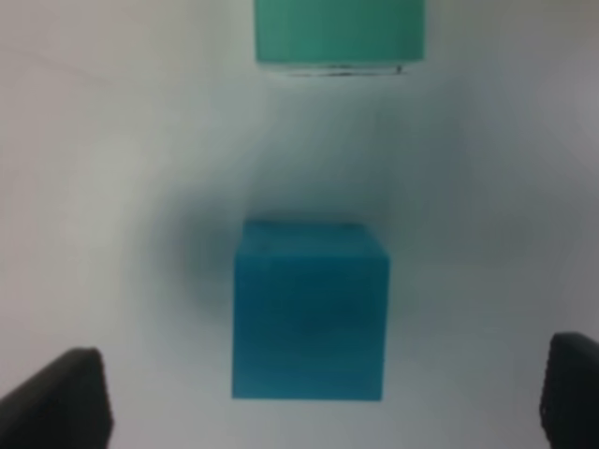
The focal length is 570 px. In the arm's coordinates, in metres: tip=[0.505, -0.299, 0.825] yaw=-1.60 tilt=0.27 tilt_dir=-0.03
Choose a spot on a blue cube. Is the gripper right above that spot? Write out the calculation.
Blue cube: pixel (309, 310)
Where the gripper would land: (308, 333)
Offset right in the picture ≈ 0.000 m
Offset up in the picture ≈ 0.006 m
Picture right, in the arm's axes = (cos(yaw), sin(yaw)) = (cos(-1.60), sin(-1.60)) = (-0.029, -1.000)
Picture up, in the arm's axes = (-sin(yaw), cos(yaw)) = (1.000, -0.029)
Move = offset right * picture right + offset up * picture up = 0.000 * (-0.029, -1.000) + 0.006 * (1.000, -0.029) = (0.006, 0.000) m
New position = tip + move = (0.505, -0.299) + (0.006, 0.000) = (0.511, -0.299) m
Distance to move = sqrt(0.006^2 + 0.000^2) = 0.006 m
Lined up (within 0.02 m)? 0.006 < 0.02, so yes
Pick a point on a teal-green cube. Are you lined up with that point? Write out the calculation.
Teal-green cube: pixel (339, 31)
Where the gripper would land: (308, 333)
Offset right in the picture ≈ 0.006 m
Offset up in the picture ≈ 0.073 m
Picture right, in the arm's axes = (cos(yaw), sin(yaw)) = (cos(-1.60), sin(-1.60)) = (-0.029, -1.000)
Picture up, in the arm's axes = (-sin(yaw), cos(yaw)) = (1.000, -0.029)
Move = offset right * picture right + offset up * picture up = 0.006 * (-0.029, -1.000) + 0.073 * (1.000, -0.029) = (0.073, -0.008) m
New position = tip + move = (0.505, -0.299) + (0.073, -0.008) = (0.578, -0.307) m
Distance to move = sqrt(0.073^2 + (-0.008)^2) = 0.073 m
Lined up (within 0.02 m)? 0.073 >= 0.02, so no
